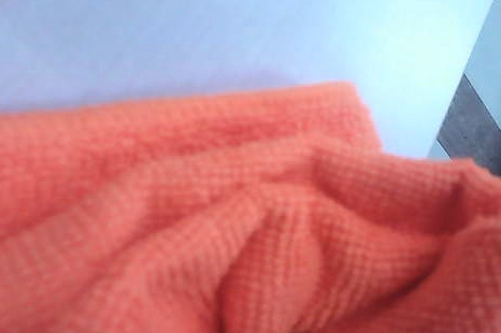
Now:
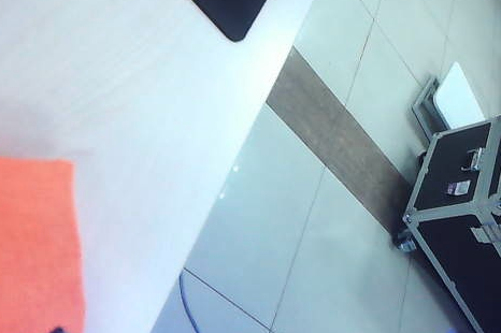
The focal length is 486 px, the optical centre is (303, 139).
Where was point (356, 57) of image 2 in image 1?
hidden
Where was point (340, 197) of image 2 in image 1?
hidden
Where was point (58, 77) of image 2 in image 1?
out of view
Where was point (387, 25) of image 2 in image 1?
out of view
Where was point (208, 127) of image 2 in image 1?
[428, 0]
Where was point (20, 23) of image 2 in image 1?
out of view
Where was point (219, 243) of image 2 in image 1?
hidden
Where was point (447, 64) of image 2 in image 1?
out of view
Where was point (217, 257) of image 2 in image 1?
hidden
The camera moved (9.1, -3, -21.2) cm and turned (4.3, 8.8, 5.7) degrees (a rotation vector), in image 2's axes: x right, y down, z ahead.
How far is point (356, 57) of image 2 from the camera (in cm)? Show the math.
Match in image 1: hidden, so can't triangulate
Depth ≈ 226.0 cm
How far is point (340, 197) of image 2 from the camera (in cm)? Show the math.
Match in image 1: hidden, so can't triangulate
Depth ≈ 189.1 cm
